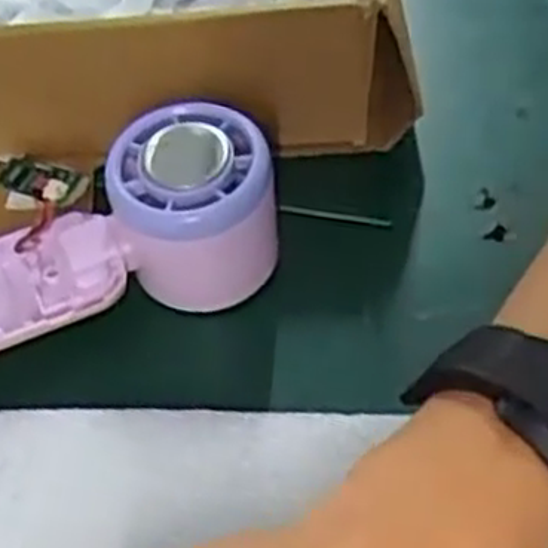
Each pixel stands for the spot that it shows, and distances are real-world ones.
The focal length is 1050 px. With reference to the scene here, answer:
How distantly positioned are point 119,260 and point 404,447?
0.133 metres

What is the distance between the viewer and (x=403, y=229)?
1.315 feet

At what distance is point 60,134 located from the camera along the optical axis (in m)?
0.418

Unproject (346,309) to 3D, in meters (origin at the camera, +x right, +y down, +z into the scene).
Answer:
(0.026, 0.013, 0.388)

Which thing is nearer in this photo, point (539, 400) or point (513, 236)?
point (539, 400)

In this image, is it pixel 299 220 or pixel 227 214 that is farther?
pixel 299 220

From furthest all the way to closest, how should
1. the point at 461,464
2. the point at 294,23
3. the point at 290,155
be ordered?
the point at 290,155 → the point at 294,23 → the point at 461,464

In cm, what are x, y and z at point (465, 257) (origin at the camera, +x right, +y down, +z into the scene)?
(7.1, -0.6, 39.6)

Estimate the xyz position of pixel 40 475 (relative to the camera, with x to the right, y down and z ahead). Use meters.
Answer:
(-0.075, 0.065, 0.334)

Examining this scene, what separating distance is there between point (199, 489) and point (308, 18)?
6.53 inches

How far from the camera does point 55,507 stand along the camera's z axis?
1.078 feet

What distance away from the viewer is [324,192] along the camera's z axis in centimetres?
41.5

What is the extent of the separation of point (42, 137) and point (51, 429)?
133mm

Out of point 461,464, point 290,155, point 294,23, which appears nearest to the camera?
point 461,464

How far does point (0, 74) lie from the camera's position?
0.391 m

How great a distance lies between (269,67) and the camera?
0.390 meters

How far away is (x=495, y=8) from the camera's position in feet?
1.569

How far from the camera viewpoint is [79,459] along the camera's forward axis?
0.336m

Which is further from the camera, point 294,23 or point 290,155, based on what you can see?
point 290,155

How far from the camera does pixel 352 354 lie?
0.384 meters

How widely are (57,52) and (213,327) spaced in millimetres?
116

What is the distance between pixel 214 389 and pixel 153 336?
2.9 cm

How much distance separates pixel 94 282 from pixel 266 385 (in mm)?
74
